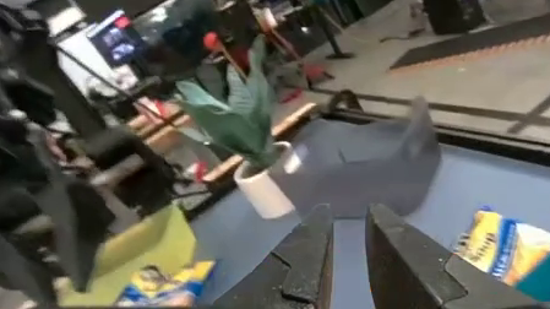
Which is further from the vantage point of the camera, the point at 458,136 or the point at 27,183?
the point at 458,136

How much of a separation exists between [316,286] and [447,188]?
0.35 metres

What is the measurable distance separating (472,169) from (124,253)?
0.43 meters

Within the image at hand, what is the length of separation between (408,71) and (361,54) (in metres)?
0.92

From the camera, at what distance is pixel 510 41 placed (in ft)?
7.30

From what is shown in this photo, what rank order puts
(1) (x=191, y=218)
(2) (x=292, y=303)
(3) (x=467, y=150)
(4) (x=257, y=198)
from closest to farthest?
(2) (x=292, y=303) → (3) (x=467, y=150) → (4) (x=257, y=198) → (1) (x=191, y=218)

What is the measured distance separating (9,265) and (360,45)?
372.2 centimetres

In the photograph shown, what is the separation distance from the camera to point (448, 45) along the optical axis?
103.47 inches

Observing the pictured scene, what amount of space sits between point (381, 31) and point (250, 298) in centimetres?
383.4

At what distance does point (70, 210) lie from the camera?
278 mm

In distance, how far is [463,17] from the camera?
9.047 feet

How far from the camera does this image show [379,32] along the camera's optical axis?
357.7cm

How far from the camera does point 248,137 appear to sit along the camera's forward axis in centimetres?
55.0

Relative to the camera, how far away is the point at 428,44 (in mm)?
2860

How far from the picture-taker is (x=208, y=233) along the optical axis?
1.883 ft

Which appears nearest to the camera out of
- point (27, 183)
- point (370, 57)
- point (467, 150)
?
point (27, 183)

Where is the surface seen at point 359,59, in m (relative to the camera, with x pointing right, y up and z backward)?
(0.731, 0.817, -3.394)

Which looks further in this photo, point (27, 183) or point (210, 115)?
point (210, 115)

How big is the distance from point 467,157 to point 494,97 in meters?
1.70

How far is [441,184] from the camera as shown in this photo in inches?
15.31

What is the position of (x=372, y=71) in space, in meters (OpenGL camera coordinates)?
(0.752, 0.633, -3.007)

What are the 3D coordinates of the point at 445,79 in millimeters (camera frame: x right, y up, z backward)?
(1000, 444, -2258)

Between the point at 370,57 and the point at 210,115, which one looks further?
the point at 370,57
